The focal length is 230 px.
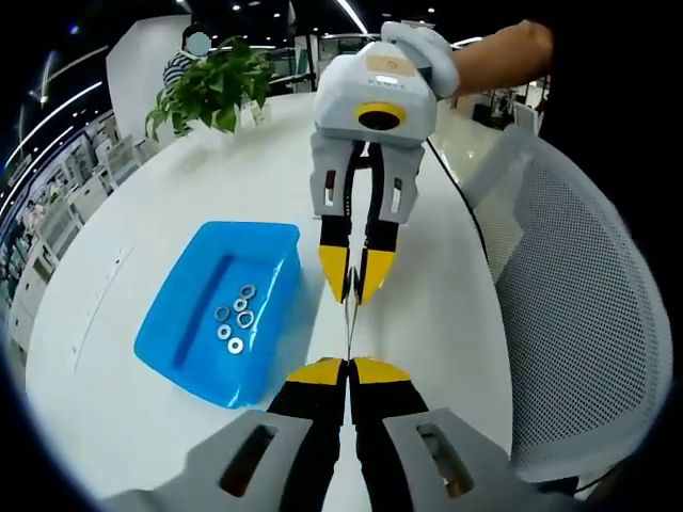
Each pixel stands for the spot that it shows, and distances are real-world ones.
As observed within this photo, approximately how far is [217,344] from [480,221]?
38.9cm

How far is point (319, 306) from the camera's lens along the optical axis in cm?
21.0

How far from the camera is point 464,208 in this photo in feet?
1.020

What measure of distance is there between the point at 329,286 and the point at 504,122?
18.193 feet

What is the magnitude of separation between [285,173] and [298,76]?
64.23 inches

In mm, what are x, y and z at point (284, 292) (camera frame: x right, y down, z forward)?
(-55, 32, 195)

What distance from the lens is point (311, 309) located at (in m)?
0.208

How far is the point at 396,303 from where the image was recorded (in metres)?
0.210

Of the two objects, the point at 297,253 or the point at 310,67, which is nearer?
the point at 297,253

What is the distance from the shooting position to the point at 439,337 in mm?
183

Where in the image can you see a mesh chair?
[576,309]

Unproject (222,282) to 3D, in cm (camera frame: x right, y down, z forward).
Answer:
(-14.0, 2.8, 22.7)

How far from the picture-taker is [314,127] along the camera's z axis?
1.976 feet

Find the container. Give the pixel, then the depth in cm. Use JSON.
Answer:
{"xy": [192, 320], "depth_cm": 19.0}

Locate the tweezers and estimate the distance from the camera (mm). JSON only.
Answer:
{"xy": [349, 320], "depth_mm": 199}

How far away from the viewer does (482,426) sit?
122mm

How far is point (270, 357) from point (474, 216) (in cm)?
32.6

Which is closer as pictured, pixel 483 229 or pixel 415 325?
pixel 415 325

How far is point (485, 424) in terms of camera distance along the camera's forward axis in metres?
0.123

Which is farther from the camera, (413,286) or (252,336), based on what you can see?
(413,286)
